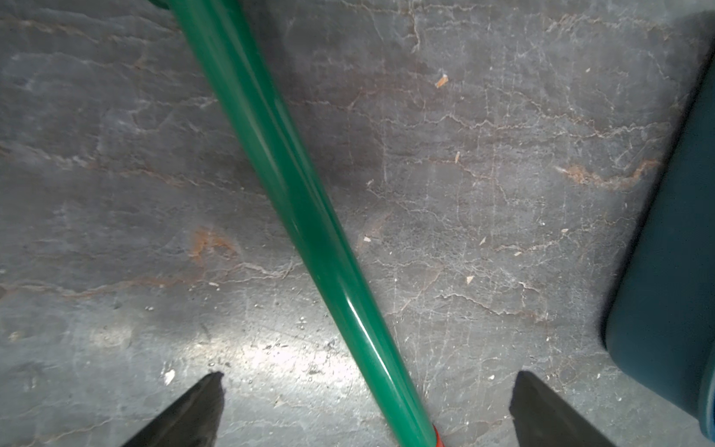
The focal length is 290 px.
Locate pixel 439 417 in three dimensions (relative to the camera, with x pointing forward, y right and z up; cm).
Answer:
(19.0, 5.5, -12.2)

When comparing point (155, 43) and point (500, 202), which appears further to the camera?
point (500, 202)

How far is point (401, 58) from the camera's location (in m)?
0.15

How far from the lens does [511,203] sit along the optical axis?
0.616ft

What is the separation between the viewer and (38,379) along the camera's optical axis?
11.4 centimetres

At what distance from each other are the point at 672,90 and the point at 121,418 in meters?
0.42

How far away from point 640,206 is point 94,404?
38.0 centimetres

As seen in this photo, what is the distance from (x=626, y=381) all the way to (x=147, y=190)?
1.353 ft

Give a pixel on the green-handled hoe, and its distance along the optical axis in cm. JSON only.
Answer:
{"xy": [290, 180], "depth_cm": 11.2}

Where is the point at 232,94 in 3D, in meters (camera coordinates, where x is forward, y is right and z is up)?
(0.103, -0.043, 0.042)

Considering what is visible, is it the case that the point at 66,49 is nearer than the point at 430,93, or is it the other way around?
the point at 66,49

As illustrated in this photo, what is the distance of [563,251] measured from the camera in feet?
0.70

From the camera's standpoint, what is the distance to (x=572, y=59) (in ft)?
0.62

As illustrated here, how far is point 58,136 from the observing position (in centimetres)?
10.8

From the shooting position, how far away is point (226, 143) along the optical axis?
0.416 ft

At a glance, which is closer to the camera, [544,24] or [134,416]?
[134,416]

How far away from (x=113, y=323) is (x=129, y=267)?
0.075 ft

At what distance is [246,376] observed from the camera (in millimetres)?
142
